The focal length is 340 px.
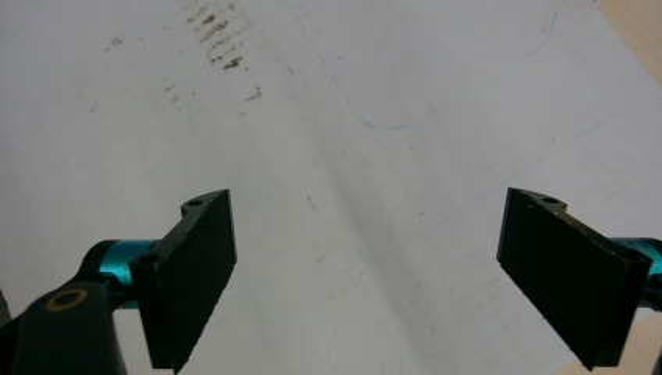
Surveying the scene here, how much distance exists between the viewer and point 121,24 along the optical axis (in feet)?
0.93

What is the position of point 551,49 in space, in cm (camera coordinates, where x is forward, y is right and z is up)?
(25.8, 16.9, 10.5)

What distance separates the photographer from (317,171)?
0.25 metres

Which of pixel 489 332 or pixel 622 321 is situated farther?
pixel 489 332

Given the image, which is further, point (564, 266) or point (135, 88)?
point (135, 88)

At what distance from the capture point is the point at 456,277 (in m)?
0.24

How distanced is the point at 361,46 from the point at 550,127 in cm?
15.4

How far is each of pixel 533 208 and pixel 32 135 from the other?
0.35 m

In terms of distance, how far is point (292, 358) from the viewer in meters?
0.24

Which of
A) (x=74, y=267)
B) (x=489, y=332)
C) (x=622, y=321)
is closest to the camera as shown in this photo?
(x=622, y=321)

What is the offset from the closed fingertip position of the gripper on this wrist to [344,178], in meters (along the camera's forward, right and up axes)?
(0.140, 0.001, 0.013)

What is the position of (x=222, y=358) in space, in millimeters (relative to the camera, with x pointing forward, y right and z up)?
(238, -76, -121)

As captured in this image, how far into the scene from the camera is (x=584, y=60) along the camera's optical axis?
0.836 feet

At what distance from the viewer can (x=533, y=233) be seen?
8.9 centimetres

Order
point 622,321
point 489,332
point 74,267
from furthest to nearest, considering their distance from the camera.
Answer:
point 74,267 → point 489,332 → point 622,321

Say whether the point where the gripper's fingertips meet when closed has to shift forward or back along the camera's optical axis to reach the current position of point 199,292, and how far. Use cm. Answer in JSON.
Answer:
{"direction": "back", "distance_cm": 3.4}

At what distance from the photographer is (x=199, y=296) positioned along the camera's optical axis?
0.258ft

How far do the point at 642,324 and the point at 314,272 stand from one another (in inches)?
8.80

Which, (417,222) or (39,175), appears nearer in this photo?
(417,222)

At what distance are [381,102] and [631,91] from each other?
0.18 meters

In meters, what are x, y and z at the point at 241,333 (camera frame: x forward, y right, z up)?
(0.240, -0.063, -0.104)

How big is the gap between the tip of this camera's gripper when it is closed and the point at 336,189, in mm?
139

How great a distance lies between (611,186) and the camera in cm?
24.0

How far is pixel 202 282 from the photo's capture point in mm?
80

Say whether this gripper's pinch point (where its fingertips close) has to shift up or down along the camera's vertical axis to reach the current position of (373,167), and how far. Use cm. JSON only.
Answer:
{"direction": "up", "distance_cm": 2.1}

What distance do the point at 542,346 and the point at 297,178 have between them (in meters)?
0.20

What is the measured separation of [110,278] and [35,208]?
26.7cm
